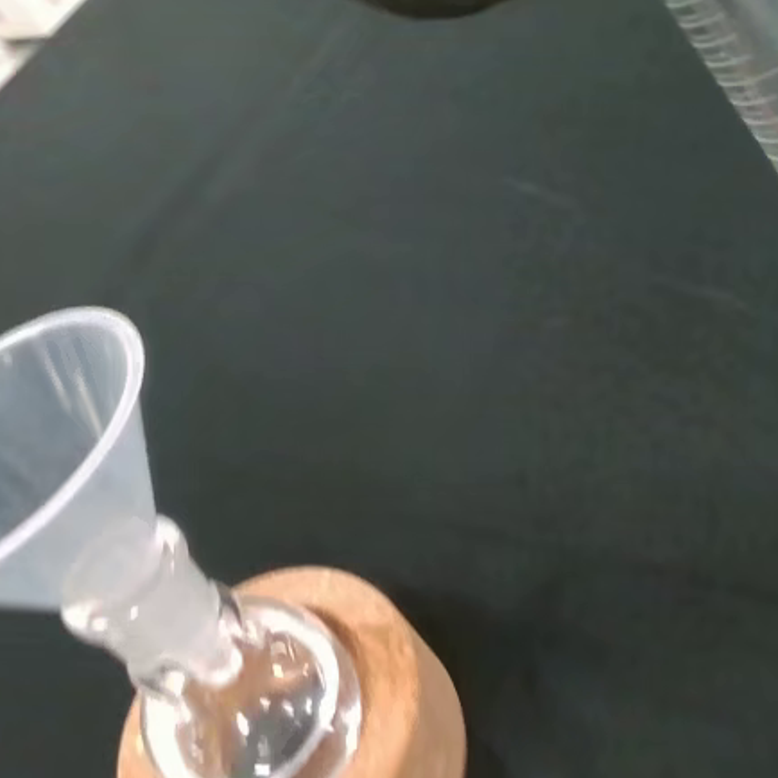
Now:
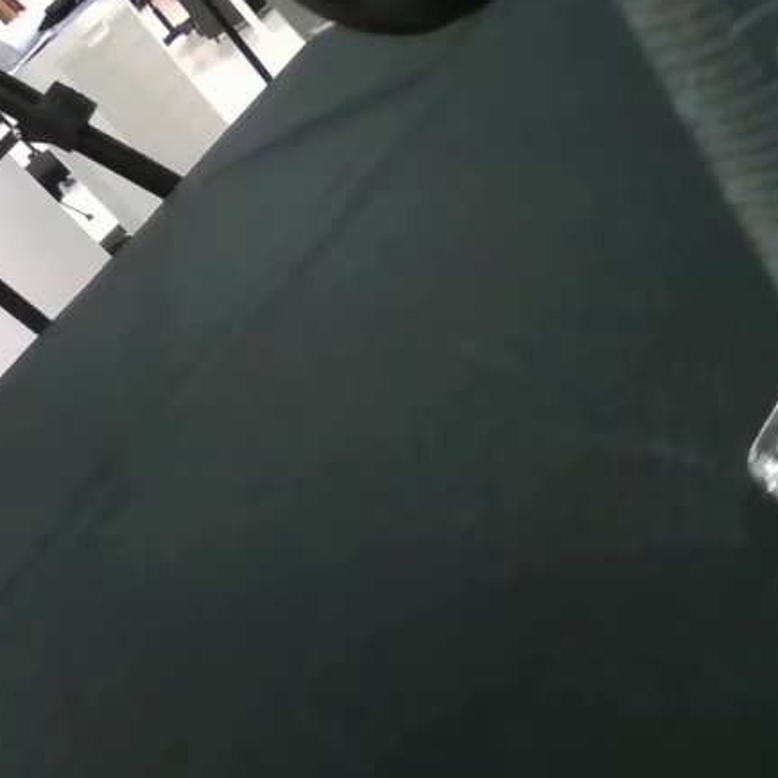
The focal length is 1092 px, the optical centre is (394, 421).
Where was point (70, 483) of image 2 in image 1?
[115, 250]
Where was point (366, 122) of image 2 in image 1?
out of view
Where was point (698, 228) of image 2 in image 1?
[728, 128]
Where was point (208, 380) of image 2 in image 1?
[253, 177]
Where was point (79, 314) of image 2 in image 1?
[50, 78]
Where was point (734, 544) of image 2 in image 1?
[772, 363]
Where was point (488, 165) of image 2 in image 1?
[520, 25]
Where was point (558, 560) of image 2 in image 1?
[638, 363]
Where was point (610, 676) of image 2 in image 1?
[688, 440]
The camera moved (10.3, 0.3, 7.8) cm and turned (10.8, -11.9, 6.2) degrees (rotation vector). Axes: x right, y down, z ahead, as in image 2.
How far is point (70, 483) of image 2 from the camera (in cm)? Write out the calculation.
Same point in image 1: (115, 250)
Lens distortion: small
With the camera's turn undone = (115, 250) rotated by (-10.8, 11.9, -6.2) degrees = (344, 477)
Shift in x = 344 − 70 = 274 px
Pixels from centre = 344 − 394 = -50 px
Depth = (focal length × move right − pixels from centre × move ahead) / shift = (1092 × 10.3 − (-50) × 7.8) / 274 = (11247.6 − (-390)) / 274 = 11637.6 / 274 = 42.5 cm
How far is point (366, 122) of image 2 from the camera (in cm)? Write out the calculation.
Same point in image 1: out of view, so can't triangulate
Depth ≈ 53.1 cm
